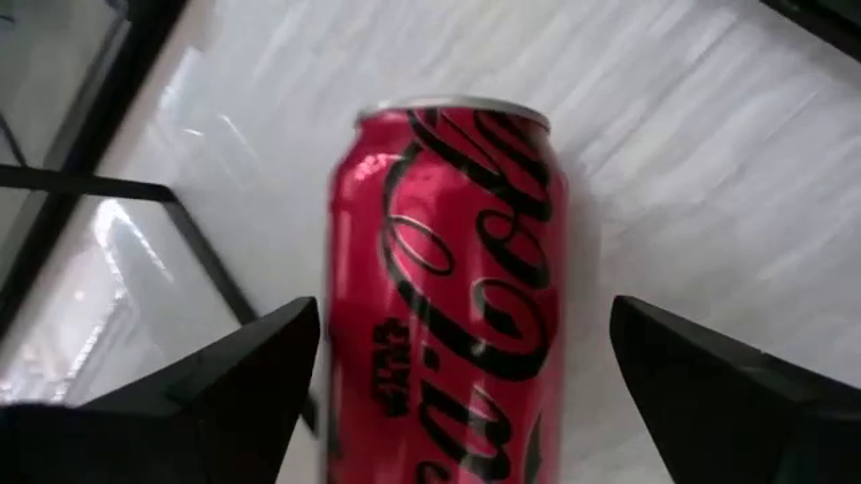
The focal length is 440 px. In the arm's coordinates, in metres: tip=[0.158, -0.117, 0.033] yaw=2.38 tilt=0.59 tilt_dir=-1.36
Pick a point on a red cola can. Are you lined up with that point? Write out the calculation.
Red cola can: at (451, 291)
Spot straight below the gripper: (471, 316)
Gap right in the picture ≈ 0.002 m
Gap up in the picture ≈ 0.009 m
Picture right, in the arm's axes = (cos(yaw), sin(yaw)) = (cos(2.38), sin(2.38)) = (-0.724, 0.690)
Picture up, in the arm's axes = (-sin(yaw), cos(yaw)) = (-0.690, -0.724)
Move = gap right · picture right + gap up · picture up = 0.002 · (-0.724, 0.690) + 0.009 · (-0.690, -0.724) = (-0.008, -0.005) m
Target = tip + move = (0.158, -0.117) + (-0.008, -0.005) = (0.150, -0.122) m
Length of the move = √((-0.008)² + (-0.005)²) = 0.009 m
Lined up (within 0.02 m)? 0.009 < 0.02, so yes
